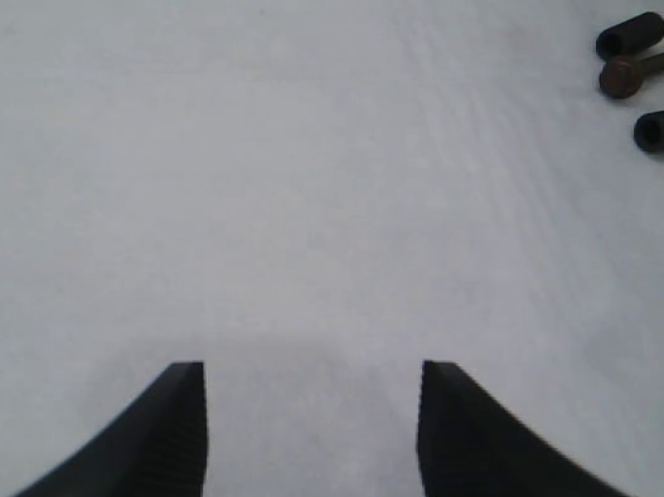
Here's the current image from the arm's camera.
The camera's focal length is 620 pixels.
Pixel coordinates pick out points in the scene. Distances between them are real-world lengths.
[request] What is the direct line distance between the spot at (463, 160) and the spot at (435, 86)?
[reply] approximately 4.7 cm
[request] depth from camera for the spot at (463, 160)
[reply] approximately 27.1 cm
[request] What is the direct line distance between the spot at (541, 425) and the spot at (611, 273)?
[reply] approximately 7.6 cm
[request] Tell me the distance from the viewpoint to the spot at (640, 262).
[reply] approximately 25.4 cm
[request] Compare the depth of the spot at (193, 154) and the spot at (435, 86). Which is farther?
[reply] the spot at (435, 86)
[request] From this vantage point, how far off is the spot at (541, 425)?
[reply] approximately 20.6 cm
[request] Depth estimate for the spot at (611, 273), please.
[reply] approximately 24.8 cm
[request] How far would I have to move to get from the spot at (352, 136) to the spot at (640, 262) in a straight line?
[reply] approximately 12.6 cm
